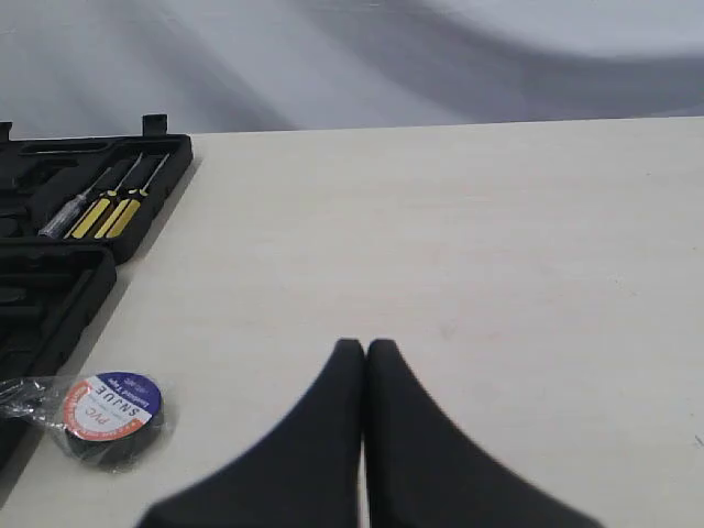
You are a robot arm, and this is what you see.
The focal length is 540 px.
<question>How far does the tape roll seen at (108,416) lie from the point of view of this shot?</question>
<answer>0.316 m</answer>
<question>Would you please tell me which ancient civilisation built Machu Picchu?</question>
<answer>Machu Picchu was built by the Inca civilisation.</answer>
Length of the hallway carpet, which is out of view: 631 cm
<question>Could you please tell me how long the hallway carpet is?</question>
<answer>The hallway carpet is 631 cm long.</answer>
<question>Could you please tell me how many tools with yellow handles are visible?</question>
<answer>There are two tools with yellow handles.</answer>
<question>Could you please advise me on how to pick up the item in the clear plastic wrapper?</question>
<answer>Grip the roll gently by its sides.</answer>
<question>For the log: distance between point (452,28) and the tape roll seen at (108,416)?</question>
<answer>0.715 m</answer>
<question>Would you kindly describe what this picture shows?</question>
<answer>A dark gripper reaches over a pale tabletop, with a black case holding tools and a plastic-wrapped roll of PVC tape on the left.</answer>
